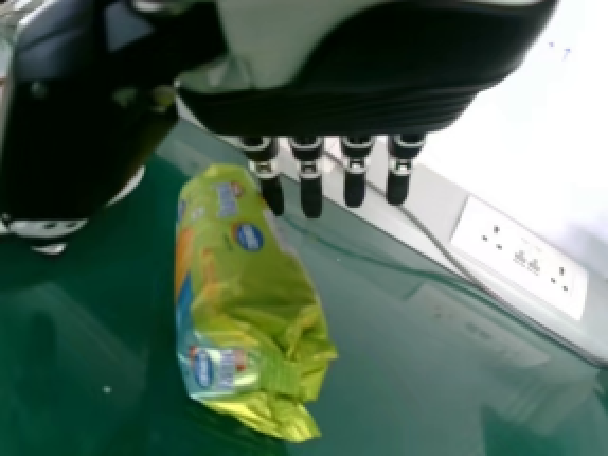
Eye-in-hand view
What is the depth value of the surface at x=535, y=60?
39 cm

